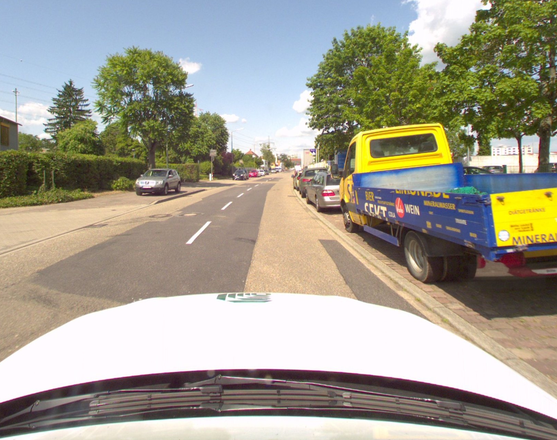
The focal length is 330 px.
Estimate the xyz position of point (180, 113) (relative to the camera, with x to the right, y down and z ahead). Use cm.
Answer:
(-827, -869, 2614)

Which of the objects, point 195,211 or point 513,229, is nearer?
point 513,229

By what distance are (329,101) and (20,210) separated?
21.4 meters

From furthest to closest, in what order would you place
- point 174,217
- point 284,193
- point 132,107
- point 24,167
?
point 132,107, point 284,193, point 24,167, point 174,217

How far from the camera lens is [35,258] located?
5930 millimetres

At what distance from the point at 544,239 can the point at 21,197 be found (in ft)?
56.3

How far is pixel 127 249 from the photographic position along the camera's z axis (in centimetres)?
655

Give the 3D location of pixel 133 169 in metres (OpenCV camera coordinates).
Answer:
(-11.65, -3.89, 25.09)

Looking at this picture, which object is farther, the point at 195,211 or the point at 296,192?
the point at 296,192

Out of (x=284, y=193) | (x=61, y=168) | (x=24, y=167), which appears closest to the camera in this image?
(x=24, y=167)

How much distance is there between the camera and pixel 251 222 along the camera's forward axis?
32.7ft

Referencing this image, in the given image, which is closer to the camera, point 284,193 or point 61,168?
point 61,168

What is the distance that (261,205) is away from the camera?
14704 mm

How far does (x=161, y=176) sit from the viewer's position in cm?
1892

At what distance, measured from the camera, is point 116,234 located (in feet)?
26.4

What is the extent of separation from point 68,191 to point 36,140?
61.5 metres

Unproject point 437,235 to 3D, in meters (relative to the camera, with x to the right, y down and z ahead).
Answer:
(1.75, 0.14, 4.05)

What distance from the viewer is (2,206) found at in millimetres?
12306

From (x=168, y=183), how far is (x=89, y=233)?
11080 mm

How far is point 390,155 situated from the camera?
23.2 feet

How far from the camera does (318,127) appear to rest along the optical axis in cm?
2721

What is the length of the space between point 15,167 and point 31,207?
215cm

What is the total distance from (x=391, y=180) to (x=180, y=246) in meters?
4.49
